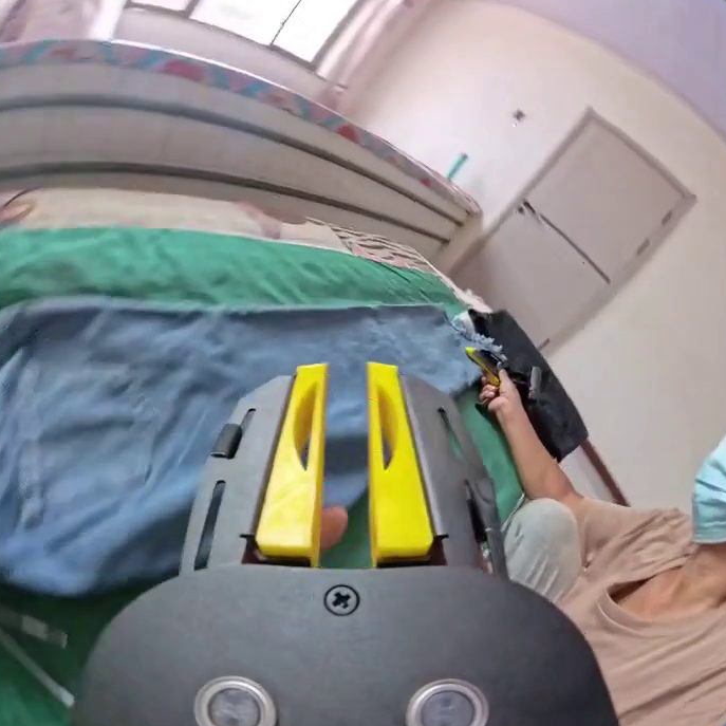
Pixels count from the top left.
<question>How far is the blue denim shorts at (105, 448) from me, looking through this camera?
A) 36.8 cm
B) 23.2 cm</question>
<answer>B) 23.2 cm</answer>
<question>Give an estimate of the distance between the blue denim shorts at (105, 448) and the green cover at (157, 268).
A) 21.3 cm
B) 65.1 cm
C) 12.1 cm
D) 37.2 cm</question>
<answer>D) 37.2 cm</answer>
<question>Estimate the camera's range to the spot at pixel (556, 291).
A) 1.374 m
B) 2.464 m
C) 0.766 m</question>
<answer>B) 2.464 m</answer>
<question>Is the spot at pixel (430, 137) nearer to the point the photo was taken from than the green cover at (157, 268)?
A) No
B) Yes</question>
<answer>A) No</answer>
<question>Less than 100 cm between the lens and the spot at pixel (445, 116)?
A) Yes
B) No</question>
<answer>B) No</answer>
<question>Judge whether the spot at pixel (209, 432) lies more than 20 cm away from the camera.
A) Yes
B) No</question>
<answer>A) Yes</answer>
